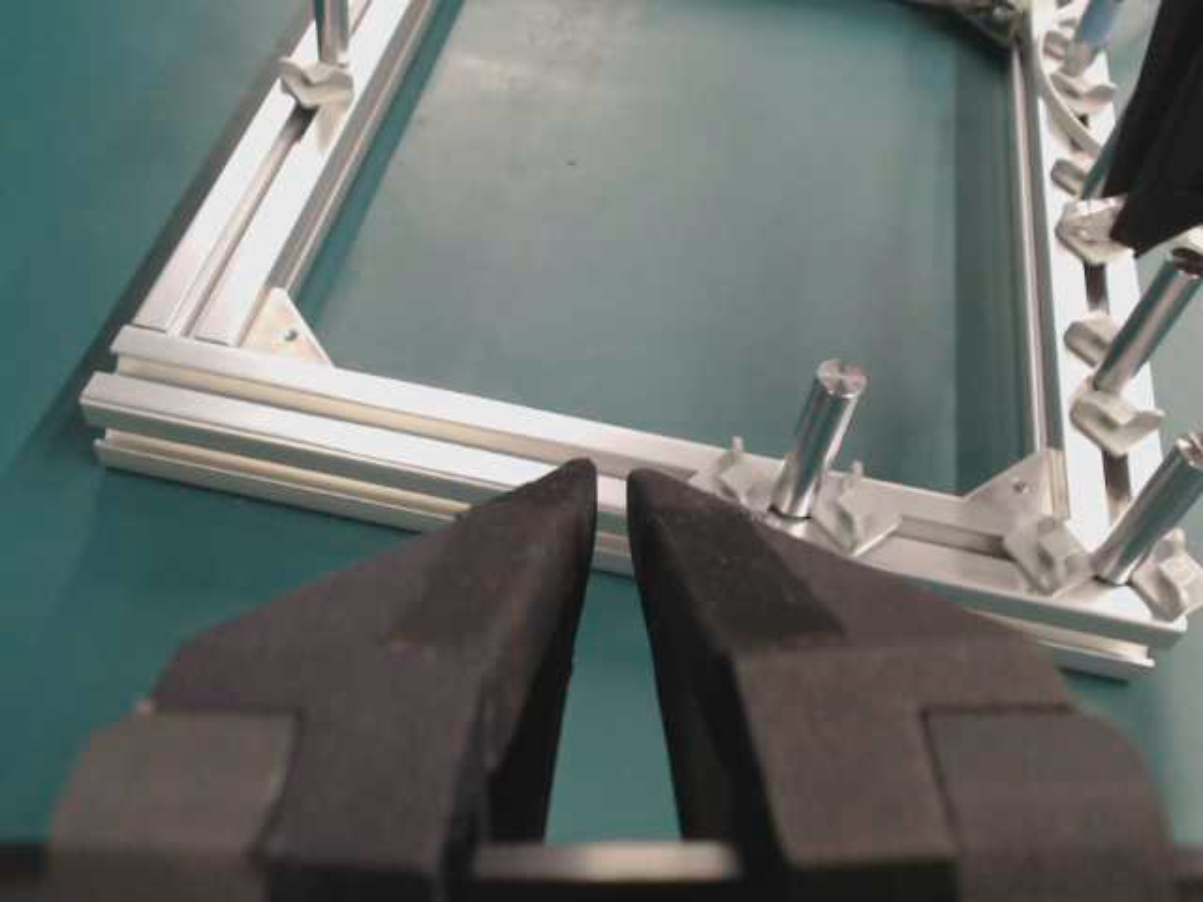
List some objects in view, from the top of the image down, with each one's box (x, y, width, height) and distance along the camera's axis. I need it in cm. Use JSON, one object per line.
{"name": "silver aluminum frame", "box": [81, 0, 1105, 678], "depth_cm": 33.8}
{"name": "silver metal rod", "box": [1081, 120, 41, 79], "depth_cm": 41.0}
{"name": "silver metal rod", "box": [1092, 244, 111, 151], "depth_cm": 32.8}
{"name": "silver metal rod", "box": [771, 361, 97, 158], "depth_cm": 29.1}
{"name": "silver metal rod", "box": [1092, 432, 111, 152], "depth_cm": 30.0}

